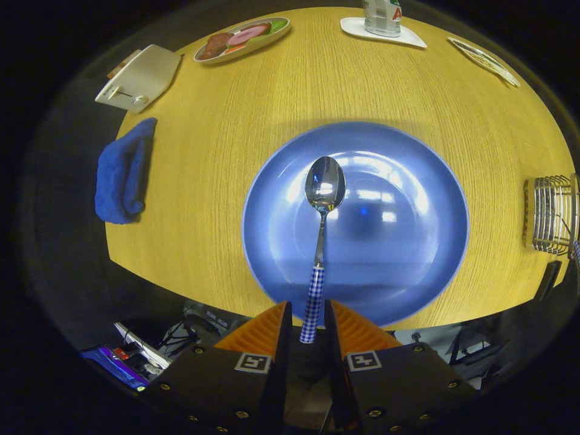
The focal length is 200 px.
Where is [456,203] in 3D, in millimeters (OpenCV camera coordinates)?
(145, -17, 129)

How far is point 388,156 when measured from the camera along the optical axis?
16.3cm

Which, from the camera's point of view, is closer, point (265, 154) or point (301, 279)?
point (301, 279)

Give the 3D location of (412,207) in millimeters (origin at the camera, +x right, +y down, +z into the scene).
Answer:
(114, -12, 159)

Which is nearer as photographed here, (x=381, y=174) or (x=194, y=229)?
(x=381, y=174)

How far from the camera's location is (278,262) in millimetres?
189

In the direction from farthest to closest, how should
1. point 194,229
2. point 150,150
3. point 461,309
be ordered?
point 150,150
point 194,229
point 461,309

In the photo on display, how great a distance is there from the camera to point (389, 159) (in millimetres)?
163

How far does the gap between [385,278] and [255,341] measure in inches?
5.31

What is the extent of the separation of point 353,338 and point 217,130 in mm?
288

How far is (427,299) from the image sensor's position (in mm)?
131

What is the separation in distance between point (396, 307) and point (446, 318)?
0.088 metres

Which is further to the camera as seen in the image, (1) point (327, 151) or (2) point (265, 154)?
(2) point (265, 154)

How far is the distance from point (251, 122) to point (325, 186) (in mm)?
138

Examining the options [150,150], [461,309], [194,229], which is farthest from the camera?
[150,150]

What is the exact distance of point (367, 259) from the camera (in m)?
0.172

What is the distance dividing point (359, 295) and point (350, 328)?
8.4 cm

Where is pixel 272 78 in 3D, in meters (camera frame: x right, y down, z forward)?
(-0.031, -0.222, 0.210)

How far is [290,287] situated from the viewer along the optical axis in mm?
183

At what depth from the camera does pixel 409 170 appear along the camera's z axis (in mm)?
157

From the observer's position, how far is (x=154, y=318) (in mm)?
728

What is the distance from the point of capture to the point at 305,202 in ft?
0.617

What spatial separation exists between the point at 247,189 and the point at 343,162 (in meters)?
0.108
